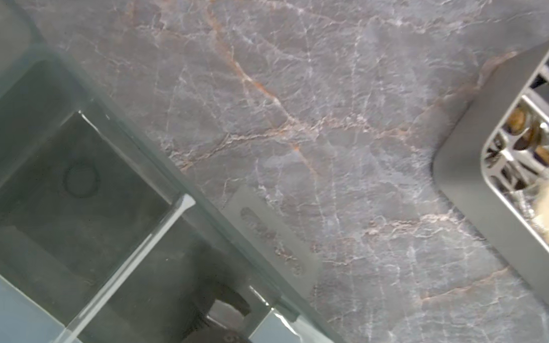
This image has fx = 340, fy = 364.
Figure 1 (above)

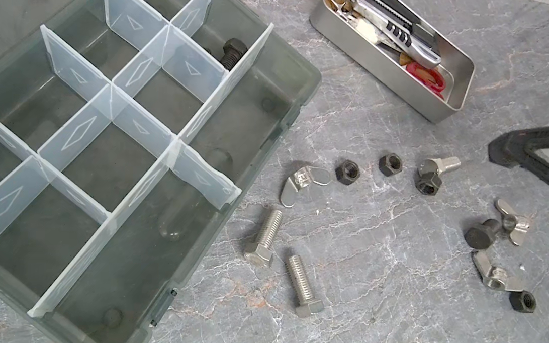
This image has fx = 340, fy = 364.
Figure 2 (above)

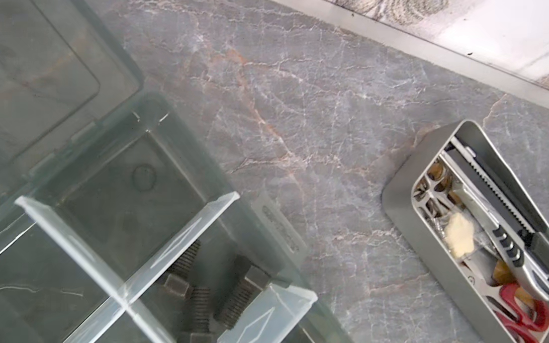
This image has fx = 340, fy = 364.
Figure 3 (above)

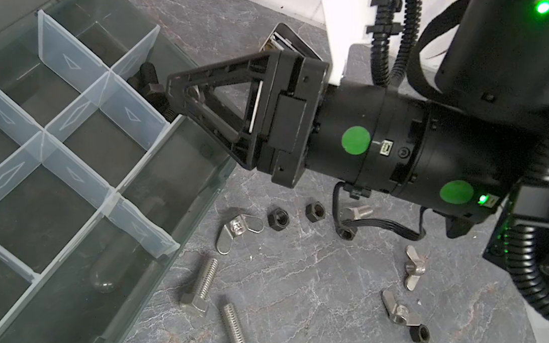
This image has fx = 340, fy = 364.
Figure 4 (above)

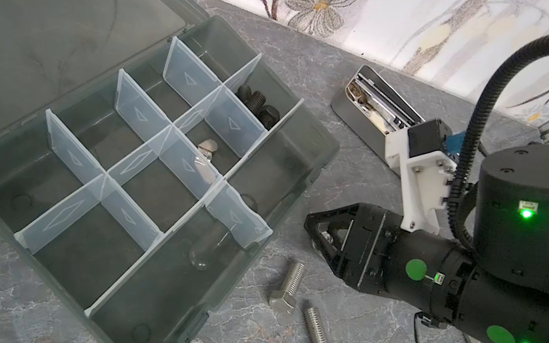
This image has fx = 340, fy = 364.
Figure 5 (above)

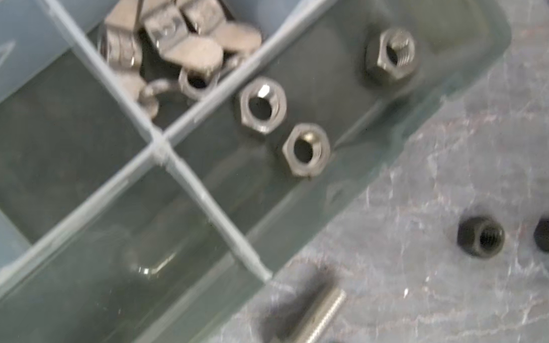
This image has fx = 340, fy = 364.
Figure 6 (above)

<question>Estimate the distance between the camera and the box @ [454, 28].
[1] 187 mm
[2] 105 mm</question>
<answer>[1] 187 mm</answer>
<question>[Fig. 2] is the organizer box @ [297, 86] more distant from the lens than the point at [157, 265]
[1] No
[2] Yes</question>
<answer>[2] Yes</answer>
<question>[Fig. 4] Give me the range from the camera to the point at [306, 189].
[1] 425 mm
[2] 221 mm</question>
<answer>[1] 425 mm</answer>
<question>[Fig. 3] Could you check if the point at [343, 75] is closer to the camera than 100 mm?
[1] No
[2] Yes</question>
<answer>[1] No</answer>
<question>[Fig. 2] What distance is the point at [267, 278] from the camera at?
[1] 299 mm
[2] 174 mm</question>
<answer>[1] 299 mm</answer>
